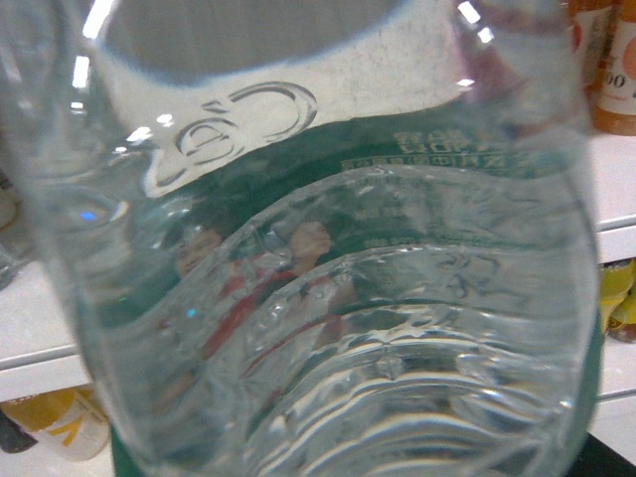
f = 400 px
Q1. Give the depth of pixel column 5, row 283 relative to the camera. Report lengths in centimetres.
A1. 40.2 centimetres

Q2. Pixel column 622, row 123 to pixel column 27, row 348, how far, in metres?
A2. 0.589 metres

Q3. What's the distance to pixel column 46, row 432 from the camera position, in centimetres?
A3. 47.7 centimetres

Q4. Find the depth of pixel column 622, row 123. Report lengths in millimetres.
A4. 398 millimetres

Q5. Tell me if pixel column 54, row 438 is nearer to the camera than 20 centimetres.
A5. Nope

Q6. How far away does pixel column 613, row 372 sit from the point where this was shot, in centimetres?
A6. 53.6 centimetres

